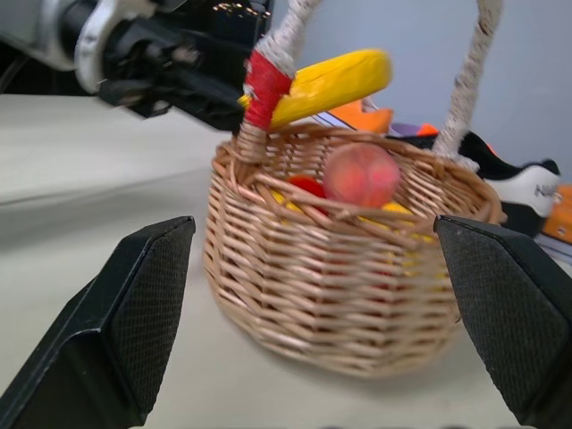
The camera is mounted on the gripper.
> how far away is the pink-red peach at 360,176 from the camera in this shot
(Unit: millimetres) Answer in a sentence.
The distance between the lens and the pink-red peach at 360,176 is 271 millimetres.
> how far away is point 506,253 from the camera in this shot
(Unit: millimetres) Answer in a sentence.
The distance between the lens and point 506,253 is 71 millimetres.
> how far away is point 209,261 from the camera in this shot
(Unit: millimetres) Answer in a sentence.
The distance between the lens and point 209,261 is 233 millimetres.
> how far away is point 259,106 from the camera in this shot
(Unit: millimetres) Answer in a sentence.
The distance between the lens and point 259,106 is 169 millimetres.
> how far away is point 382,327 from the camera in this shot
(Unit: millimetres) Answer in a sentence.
The distance between the lens and point 382,327 is 169 millimetres.
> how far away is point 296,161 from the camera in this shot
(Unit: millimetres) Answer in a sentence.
The distance between the lens and point 296,161 is 306 millimetres.
